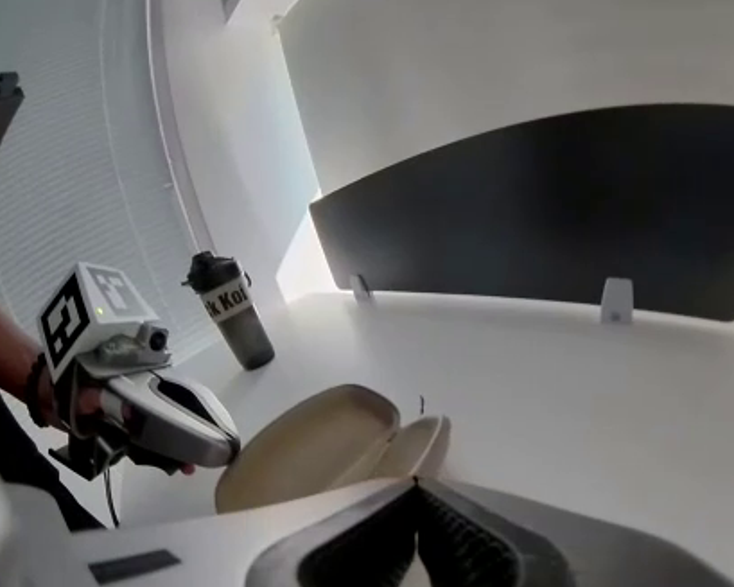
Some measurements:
Which is closer to the camera if you compare pixel (237, 394) and the table at pixel (562, 404)?
=> table at pixel (562, 404)
Taking depth into account, what's the distance between pixel (305, 429) and the table at pixel (562, 404) in centimetres?
=> 24.0
Between pixel (458, 327) and pixel (277, 347), how far is it in centimetres?
=> 37.5
